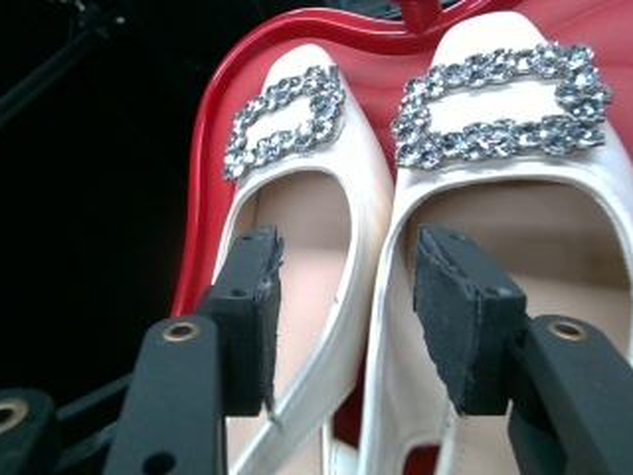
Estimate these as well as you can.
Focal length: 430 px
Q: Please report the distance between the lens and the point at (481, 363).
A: 7.7 cm
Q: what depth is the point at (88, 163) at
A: 77.5 cm
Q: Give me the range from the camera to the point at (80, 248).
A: 78.2 cm
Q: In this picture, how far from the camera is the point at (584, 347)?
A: 6.6 cm
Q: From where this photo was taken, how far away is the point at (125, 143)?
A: 82.2 cm
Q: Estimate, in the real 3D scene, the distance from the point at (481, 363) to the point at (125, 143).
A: 86.9 cm
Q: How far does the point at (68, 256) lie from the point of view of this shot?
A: 76.8 cm
